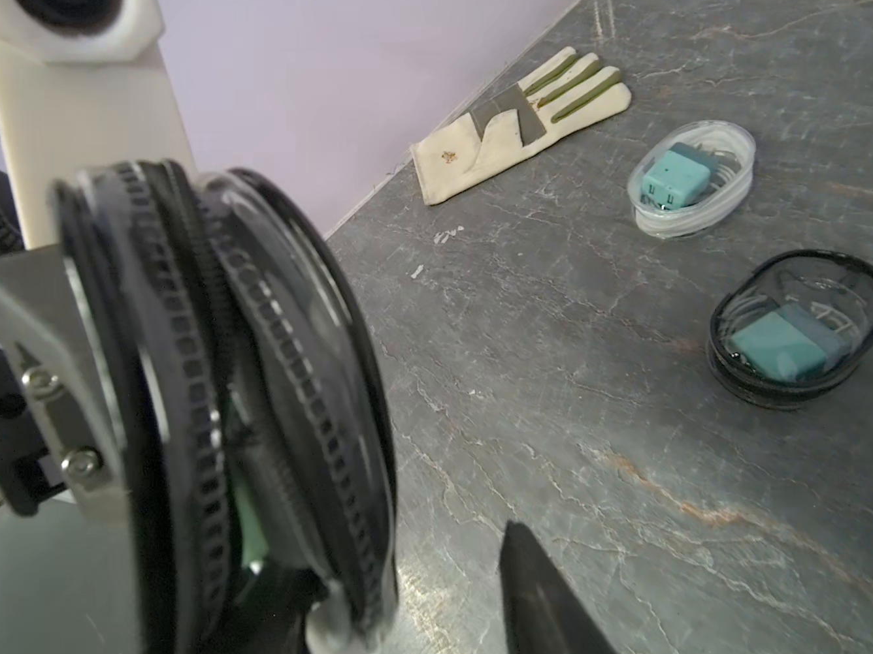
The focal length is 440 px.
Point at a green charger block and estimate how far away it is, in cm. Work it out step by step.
Location: (772, 344)
Endpoints: (760, 372), (796, 328)
Span in the image = sqrt((796 - 760)^2 + (372 - 328)^2) = 57 px
Real span ≈ 3.6 cm
Depth = focal length * real span / span in the image = 440 * 3.6 / 57 = 27.8 cm
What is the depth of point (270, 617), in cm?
6.4
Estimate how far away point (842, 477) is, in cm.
26.4
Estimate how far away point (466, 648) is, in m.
0.31
